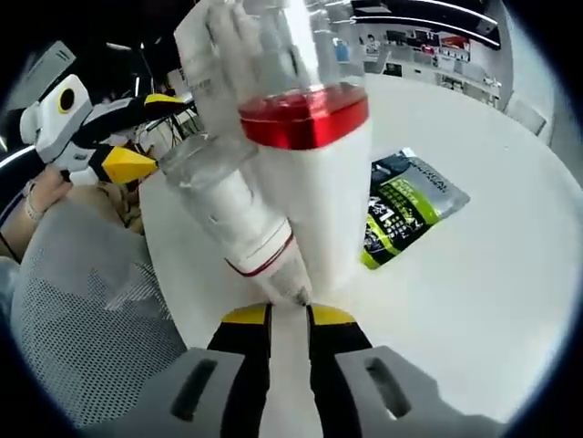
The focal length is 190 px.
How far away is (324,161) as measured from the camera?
1.99 inches

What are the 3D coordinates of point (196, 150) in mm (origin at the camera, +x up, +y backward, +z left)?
(26, -64, 36)

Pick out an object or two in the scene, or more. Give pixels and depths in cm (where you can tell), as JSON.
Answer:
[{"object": "tilted white bottle", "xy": [239, 219], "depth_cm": 6.1}, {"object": "green pouch", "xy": [405, 210], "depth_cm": 16.1}, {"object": "white worktop", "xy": [474, 302]}, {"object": "red-banded bottle", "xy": [314, 155], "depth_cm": 4.8}]

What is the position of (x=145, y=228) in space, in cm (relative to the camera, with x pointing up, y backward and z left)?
(-1.7, -25.0, 23.7)

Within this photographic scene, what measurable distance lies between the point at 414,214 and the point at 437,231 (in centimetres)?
2.8

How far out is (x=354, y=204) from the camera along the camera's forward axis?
72mm

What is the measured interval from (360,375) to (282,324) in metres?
0.089

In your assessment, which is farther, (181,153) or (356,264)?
(356,264)

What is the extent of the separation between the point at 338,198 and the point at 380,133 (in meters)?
0.279

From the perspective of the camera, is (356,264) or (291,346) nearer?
(291,346)

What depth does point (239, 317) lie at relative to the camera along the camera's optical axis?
0.090m

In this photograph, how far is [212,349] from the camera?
0.197 ft

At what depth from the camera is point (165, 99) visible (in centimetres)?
13.8

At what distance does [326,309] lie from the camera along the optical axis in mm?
97

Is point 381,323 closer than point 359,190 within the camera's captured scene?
No

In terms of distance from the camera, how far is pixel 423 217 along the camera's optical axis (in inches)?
5.95

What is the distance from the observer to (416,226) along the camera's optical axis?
0.147 metres

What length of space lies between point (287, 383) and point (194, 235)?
0.601 feet
